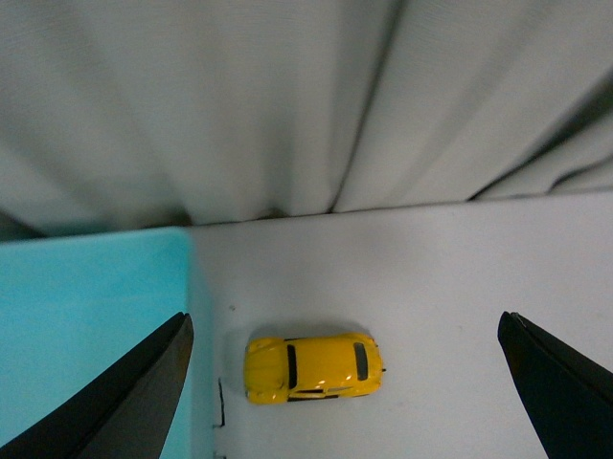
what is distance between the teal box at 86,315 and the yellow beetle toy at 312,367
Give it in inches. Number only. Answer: 7.3
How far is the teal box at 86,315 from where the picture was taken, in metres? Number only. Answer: 0.302
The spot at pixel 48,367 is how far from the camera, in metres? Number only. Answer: 0.286
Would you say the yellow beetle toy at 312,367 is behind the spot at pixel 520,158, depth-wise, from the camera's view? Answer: no
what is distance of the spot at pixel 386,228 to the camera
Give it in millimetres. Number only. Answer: 354
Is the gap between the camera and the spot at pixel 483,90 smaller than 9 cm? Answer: no
